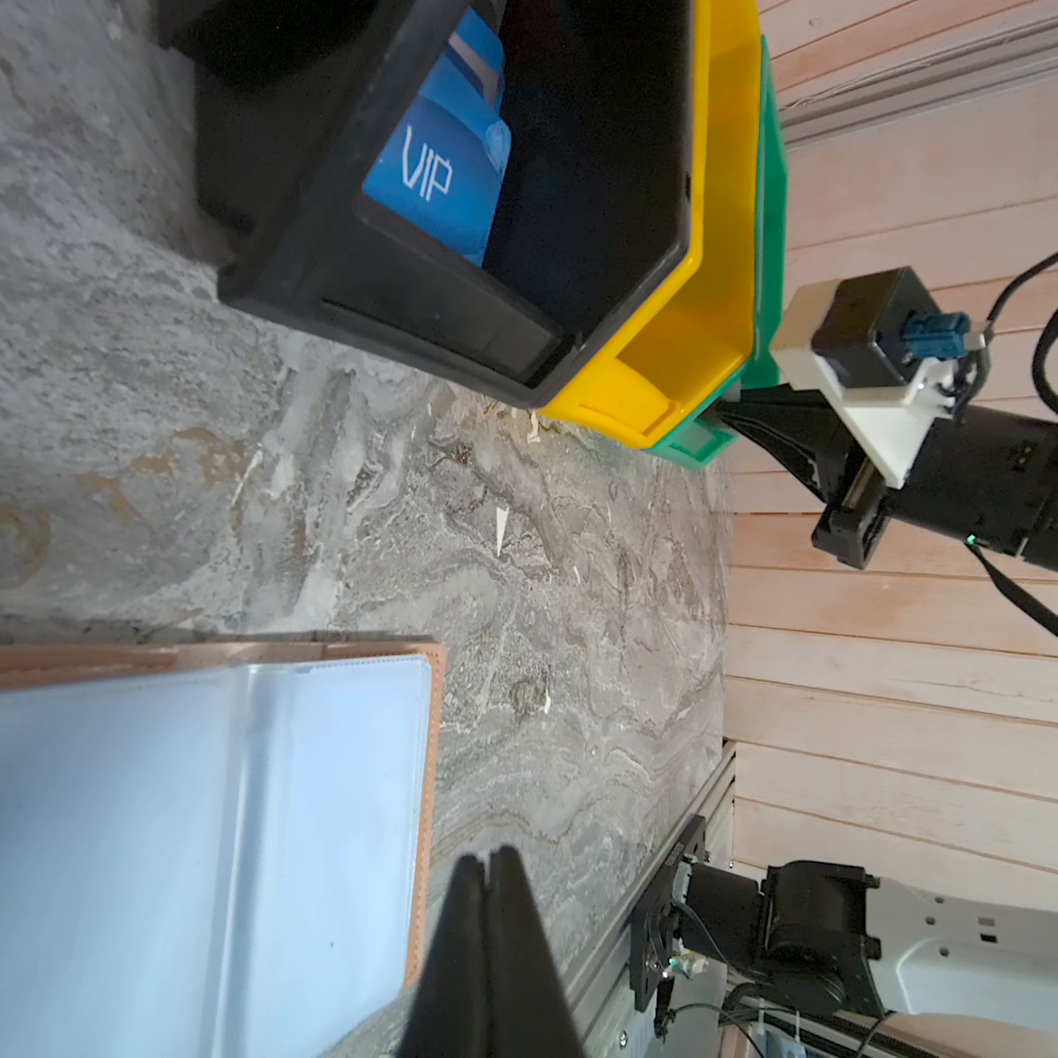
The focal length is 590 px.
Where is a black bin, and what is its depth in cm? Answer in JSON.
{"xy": [576, 204], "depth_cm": 18.9}
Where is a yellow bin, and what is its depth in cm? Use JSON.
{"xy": [675, 350], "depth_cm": 29.0}
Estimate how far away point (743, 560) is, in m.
0.758
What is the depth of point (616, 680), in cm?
37.2
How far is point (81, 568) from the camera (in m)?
0.114
